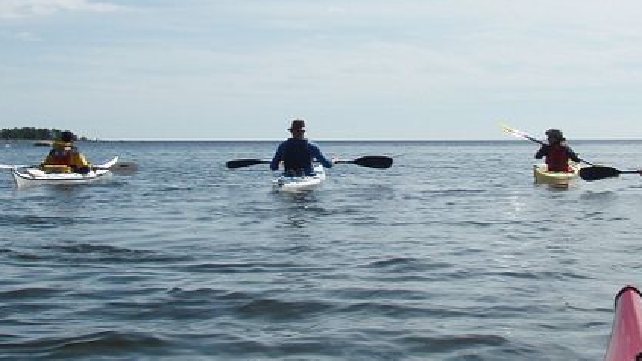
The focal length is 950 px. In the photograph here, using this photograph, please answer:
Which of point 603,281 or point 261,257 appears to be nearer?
point 603,281

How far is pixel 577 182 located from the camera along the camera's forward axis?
23.6m

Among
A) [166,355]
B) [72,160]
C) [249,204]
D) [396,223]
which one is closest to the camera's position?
[166,355]

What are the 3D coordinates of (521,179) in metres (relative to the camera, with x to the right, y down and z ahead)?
(6.23, -0.03, 29.42)

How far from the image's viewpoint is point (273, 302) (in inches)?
310

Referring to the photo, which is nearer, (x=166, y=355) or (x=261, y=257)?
(x=166, y=355)

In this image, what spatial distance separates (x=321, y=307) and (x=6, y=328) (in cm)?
238

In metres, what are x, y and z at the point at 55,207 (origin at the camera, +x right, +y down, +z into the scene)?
(-4.86, 0.49, 17.70)

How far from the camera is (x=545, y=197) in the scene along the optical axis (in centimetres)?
1972

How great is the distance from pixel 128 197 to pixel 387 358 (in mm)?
15343

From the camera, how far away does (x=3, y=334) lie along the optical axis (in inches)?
264

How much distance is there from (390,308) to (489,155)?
62.5 metres

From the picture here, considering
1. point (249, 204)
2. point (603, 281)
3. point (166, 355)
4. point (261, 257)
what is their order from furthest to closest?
point (249, 204), point (261, 257), point (603, 281), point (166, 355)

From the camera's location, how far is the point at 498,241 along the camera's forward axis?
39.9 feet

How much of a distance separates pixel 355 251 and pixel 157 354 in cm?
543

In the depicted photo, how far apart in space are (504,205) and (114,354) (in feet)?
43.8

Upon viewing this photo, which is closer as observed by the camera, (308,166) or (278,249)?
(278,249)

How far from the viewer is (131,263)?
34.4ft

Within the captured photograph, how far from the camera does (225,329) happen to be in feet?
22.5

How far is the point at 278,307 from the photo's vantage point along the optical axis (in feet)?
25.3

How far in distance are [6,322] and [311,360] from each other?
2577 mm

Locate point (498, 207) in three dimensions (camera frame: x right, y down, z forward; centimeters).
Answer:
(342, 51, 1825)

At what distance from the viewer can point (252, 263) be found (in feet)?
33.9
